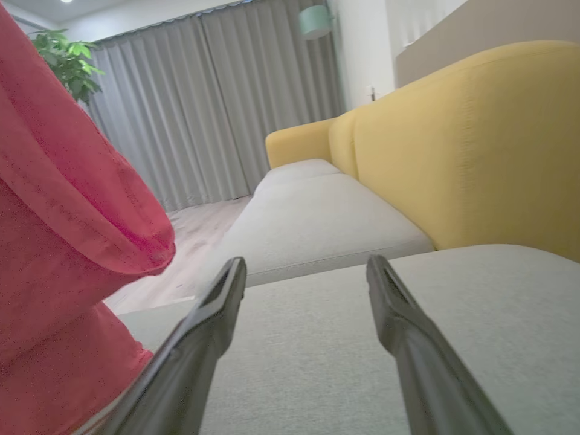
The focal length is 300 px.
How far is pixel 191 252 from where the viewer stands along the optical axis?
6.589 feet

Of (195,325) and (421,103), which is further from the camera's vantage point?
(421,103)

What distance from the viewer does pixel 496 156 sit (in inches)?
20.70

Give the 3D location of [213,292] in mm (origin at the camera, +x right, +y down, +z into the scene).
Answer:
(-24, 24, 93)

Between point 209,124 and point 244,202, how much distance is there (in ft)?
3.396

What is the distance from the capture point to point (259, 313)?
38.5cm

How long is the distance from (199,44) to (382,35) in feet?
8.003

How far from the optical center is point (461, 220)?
58.5 cm

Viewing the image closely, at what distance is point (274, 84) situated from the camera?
3539 mm

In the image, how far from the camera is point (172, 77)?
3558mm

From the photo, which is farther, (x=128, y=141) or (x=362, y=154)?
(x=128, y=141)

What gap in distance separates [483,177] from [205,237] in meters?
2.078

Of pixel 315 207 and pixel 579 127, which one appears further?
pixel 315 207

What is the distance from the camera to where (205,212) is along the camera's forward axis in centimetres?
330.1

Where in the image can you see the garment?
(17, 229)

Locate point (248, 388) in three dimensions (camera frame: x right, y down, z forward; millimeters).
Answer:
(-39, 158, 263)

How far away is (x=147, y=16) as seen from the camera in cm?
337.2

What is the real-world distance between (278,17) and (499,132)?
354.3cm
